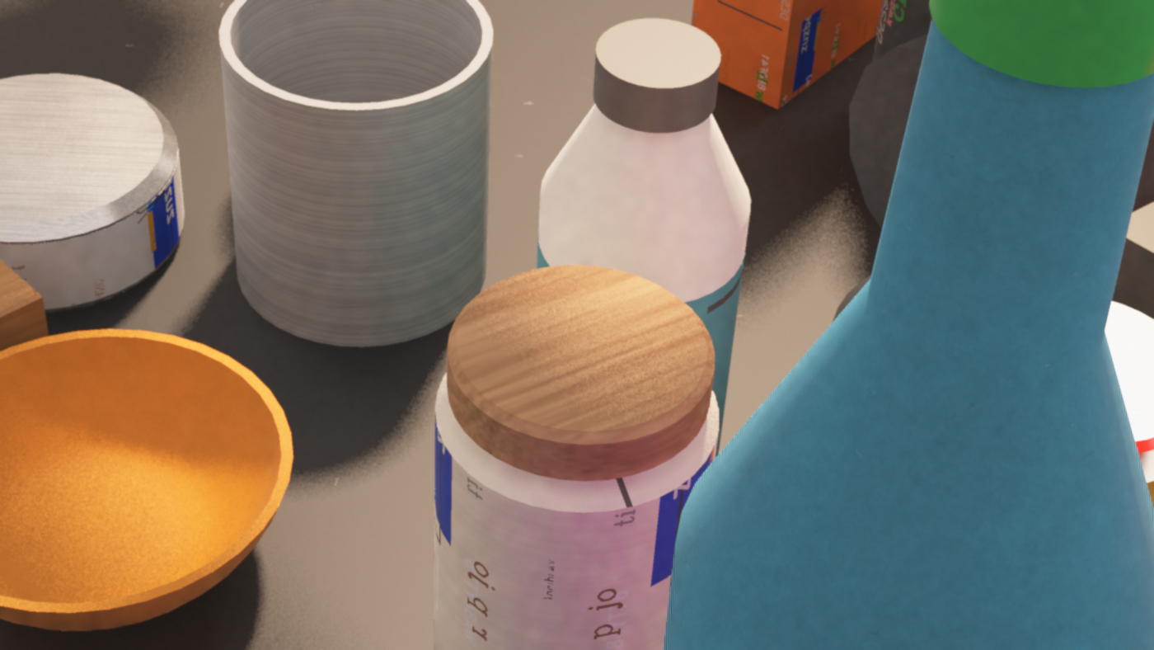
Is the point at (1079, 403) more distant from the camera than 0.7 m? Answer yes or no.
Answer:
No
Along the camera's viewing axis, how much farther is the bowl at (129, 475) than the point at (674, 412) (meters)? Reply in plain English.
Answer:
0.126 m, approximately.
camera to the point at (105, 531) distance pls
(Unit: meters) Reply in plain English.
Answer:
I'd say 0.560 m.
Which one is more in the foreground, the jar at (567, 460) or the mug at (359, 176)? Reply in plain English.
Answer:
The jar sits closer.
